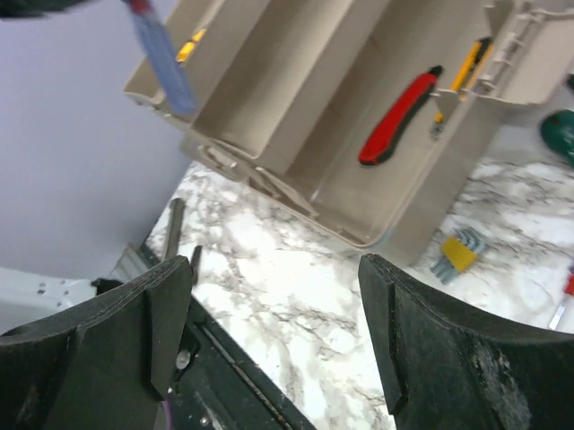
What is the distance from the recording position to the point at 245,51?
457 mm

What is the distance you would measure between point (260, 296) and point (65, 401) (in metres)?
0.44

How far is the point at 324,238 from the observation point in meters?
0.47

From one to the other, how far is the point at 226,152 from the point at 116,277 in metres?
0.53

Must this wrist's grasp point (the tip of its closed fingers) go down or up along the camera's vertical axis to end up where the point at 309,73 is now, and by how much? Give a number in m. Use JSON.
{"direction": "up", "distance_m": 0.165}

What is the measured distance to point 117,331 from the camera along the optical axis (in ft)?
0.28

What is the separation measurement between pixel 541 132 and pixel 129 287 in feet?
1.27

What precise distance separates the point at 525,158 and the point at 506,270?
119 mm

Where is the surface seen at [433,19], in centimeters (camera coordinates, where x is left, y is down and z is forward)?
(-20.8, -28.6, 50.3)

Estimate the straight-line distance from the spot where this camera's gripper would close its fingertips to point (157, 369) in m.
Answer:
0.06

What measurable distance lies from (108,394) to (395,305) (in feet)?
0.25

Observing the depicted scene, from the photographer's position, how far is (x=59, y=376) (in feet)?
0.21

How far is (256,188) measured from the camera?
1.438 feet

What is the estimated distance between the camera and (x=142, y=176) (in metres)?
0.78

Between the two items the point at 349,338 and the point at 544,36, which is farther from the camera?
the point at 349,338

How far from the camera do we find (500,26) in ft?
1.11

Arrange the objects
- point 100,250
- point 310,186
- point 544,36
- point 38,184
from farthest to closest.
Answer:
point 100,250
point 38,184
point 310,186
point 544,36

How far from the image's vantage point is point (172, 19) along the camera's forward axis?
512 millimetres

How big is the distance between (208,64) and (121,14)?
39.2 cm

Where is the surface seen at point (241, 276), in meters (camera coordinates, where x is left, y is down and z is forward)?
(0.074, 0.092, 0.543)

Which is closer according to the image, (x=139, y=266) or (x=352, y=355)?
(x=352, y=355)

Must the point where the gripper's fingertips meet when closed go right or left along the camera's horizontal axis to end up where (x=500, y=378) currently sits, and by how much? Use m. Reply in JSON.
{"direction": "right", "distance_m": 0.038}

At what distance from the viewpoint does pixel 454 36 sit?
466 millimetres

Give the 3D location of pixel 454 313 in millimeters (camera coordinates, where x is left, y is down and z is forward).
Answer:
(-38, 23, 81)

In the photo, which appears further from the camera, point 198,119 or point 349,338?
point 198,119

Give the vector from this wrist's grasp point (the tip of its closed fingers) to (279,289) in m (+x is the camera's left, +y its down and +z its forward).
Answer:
(0.008, 0.081, 0.337)

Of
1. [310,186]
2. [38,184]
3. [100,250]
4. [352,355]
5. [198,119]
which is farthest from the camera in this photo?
[100,250]
